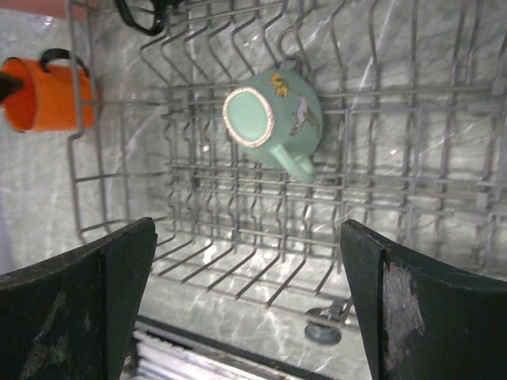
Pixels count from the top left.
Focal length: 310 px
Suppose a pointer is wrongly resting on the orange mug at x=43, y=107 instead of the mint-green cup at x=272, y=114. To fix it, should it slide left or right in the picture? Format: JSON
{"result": "right"}
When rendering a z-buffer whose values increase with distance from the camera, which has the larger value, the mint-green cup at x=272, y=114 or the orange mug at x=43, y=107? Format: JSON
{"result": "the orange mug"}
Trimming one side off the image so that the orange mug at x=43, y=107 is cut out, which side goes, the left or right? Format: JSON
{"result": "left"}
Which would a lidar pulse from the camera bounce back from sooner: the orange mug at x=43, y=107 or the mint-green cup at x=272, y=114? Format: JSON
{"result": "the mint-green cup"}
